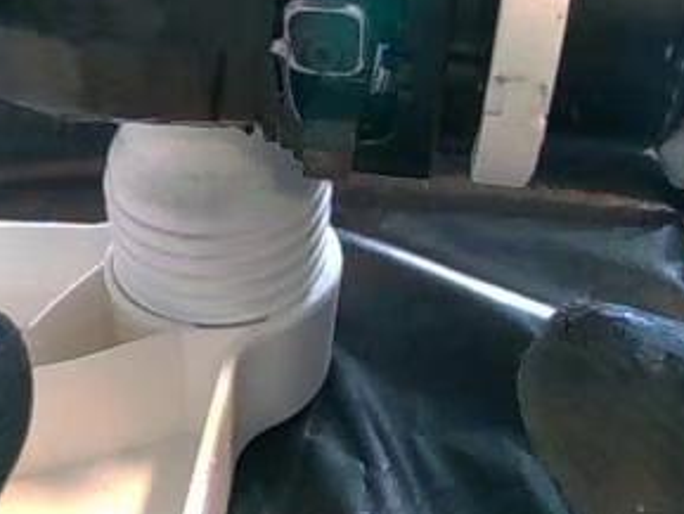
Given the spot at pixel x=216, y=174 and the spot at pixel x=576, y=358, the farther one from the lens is the spot at pixel x=216, y=174.
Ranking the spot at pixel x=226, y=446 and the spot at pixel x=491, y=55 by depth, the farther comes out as the spot at pixel x=226, y=446.
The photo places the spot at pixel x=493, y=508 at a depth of 213 mm.
